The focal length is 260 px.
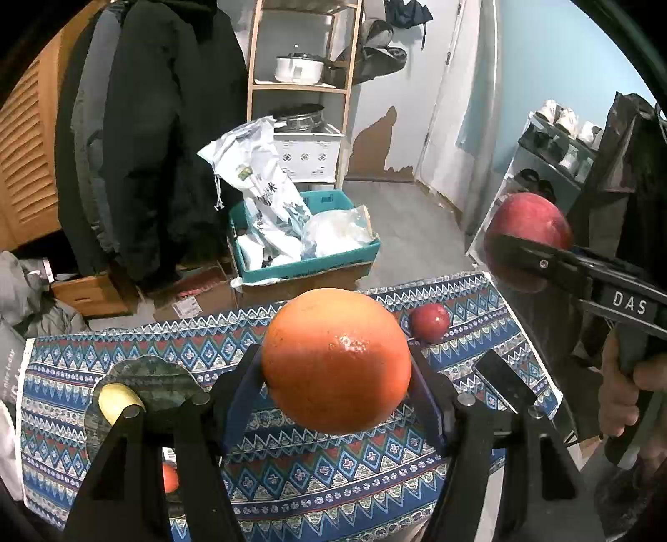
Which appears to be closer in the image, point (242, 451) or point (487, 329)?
point (242, 451)

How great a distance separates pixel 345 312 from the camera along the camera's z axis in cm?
9.3

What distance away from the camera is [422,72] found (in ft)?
3.898

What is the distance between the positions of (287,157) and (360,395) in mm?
732

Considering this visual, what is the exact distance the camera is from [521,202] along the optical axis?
0.124 metres

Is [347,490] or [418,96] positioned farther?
[418,96]

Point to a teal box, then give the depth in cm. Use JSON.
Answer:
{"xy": [304, 267], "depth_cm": 57.1}

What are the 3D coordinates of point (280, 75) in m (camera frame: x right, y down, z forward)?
(-0.154, -0.618, 0.570)

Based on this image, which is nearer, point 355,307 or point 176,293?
point 355,307

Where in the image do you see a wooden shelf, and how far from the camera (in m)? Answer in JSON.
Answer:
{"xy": [300, 87], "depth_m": 0.567}

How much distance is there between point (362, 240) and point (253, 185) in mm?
299

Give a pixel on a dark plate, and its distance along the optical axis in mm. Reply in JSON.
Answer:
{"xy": [146, 375], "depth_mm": 316}

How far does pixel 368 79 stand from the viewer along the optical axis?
664 mm

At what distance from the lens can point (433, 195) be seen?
5.772 feet

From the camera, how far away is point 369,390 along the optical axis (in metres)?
0.084

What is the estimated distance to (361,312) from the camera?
0.094 m

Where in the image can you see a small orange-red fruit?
[170,478]

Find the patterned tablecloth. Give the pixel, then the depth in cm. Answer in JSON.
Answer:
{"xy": [317, 471], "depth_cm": 26.5}

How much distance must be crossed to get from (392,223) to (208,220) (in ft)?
3.512

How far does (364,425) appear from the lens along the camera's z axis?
8.8 cm

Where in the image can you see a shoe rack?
(555, 154)

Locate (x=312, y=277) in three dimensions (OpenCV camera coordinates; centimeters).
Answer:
(-4.7, -1.0, 60.8)

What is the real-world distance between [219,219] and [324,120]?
20.03 inches
